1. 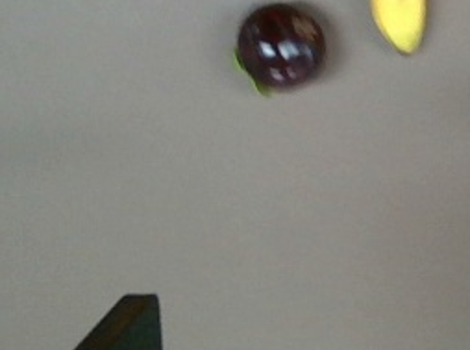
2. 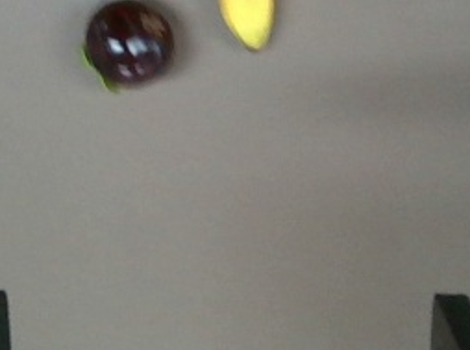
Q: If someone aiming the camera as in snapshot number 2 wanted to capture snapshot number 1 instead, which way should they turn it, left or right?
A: Left
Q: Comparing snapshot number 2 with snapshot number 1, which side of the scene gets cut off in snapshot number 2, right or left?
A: Left
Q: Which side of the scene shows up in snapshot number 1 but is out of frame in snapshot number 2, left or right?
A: Left
